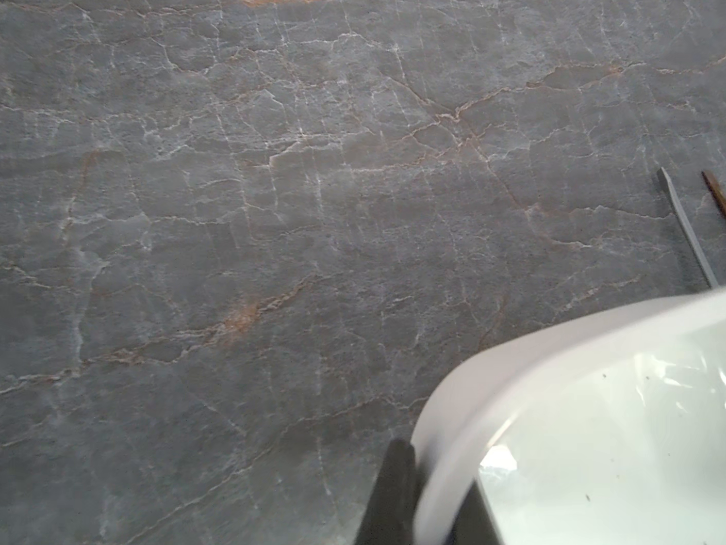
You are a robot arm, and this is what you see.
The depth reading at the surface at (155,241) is 17.2 cm.
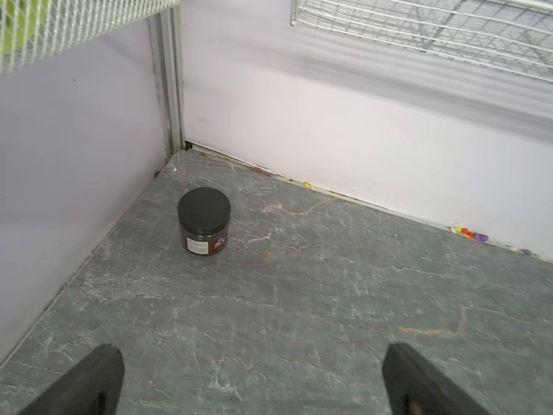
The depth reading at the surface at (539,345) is 39.6 cm.
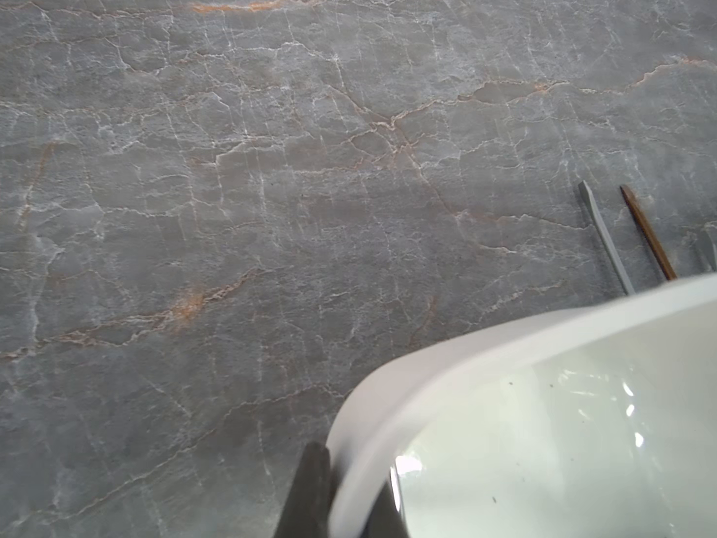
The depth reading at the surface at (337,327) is 16.7 cm.
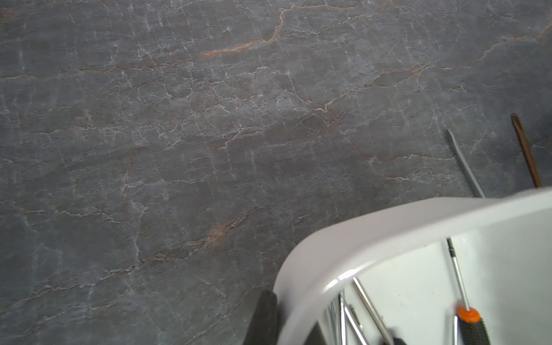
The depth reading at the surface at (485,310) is 15.5 cm.
